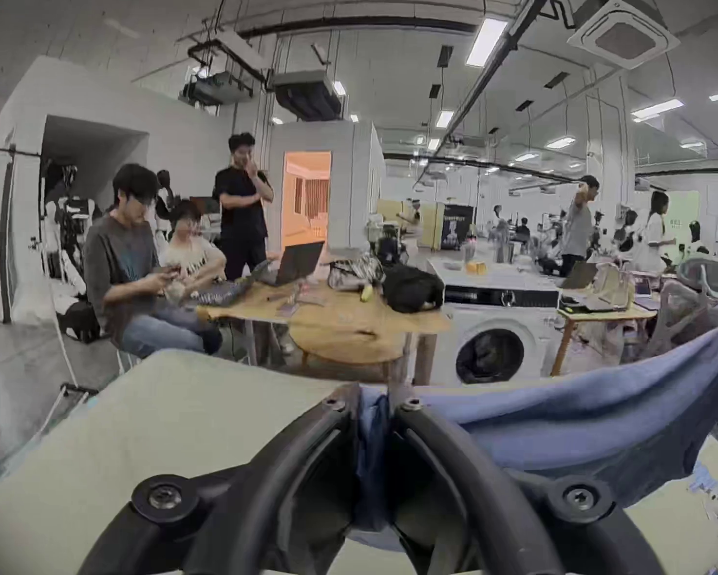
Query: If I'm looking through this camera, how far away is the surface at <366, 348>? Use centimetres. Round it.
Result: roughly 141 centimetres
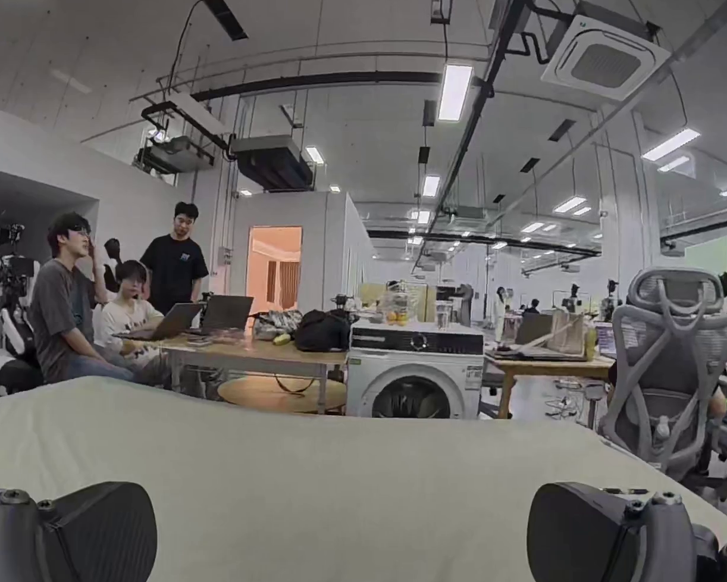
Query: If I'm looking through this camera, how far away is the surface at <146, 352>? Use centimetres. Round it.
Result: roughly 179 centimetres
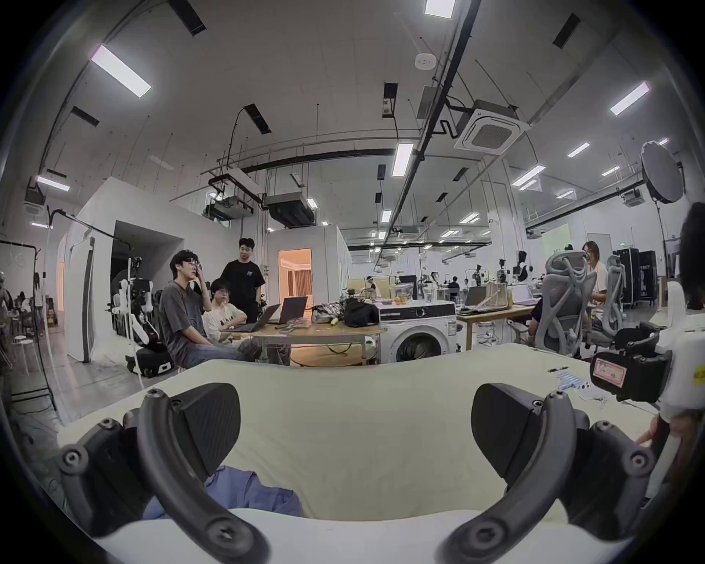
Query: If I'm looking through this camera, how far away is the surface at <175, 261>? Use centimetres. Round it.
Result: roughly 129 centimetres
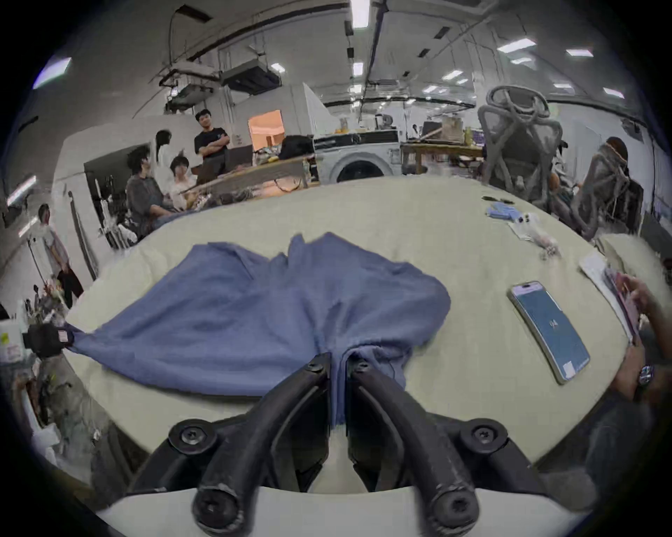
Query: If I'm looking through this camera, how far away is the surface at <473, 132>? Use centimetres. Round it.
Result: roughly 117 centimetres
